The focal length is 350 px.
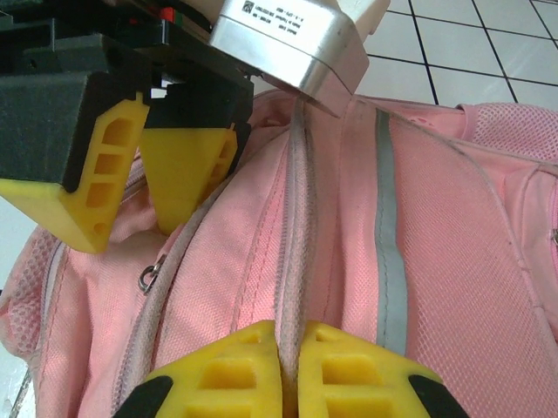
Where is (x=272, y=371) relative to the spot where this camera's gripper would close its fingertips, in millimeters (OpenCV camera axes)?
(-3, -4, -28)

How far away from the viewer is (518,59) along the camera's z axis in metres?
0.43

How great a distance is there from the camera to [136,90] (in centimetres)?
11.1

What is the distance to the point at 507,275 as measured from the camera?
169 mm

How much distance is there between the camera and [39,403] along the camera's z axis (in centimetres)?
12.6

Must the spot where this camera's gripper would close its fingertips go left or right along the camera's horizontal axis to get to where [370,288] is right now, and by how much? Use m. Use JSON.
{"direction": "right", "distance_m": 0.029}

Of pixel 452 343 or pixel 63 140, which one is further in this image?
pixel 452 343

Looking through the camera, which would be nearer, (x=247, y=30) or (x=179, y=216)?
(x=247, y=30)

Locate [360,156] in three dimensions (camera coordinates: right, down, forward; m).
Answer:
(0.038, -0.026, 0.159)

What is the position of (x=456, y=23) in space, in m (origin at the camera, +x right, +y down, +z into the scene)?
(0.235, -0.250, 0.451)

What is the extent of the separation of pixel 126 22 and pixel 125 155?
4.5 cm

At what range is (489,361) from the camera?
0.430ft

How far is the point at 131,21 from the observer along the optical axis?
11.5 cm

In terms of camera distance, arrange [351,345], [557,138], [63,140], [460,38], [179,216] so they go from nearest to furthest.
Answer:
[351,345]
[63,140]
[179,216]
[557,138]
[460,38]

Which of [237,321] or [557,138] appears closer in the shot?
[237,321]

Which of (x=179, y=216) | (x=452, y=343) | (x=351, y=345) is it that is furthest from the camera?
(x=179, y=216)

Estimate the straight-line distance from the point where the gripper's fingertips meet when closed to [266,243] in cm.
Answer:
4.2

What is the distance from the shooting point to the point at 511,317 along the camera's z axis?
0.498ft

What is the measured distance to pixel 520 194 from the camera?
229mm

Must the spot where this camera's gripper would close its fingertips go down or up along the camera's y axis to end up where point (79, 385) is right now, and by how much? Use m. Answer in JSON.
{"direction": "down", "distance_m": 0.033}

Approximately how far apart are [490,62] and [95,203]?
18.80 inches

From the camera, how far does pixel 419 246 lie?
0.15 metres

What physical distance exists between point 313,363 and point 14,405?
0.21m

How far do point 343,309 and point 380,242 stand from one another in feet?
0.11

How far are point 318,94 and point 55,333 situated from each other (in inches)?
5.26

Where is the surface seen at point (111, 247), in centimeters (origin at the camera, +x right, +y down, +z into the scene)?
(-7.3, 1.5, 14.9)

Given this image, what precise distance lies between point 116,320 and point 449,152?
19.8 centimetres
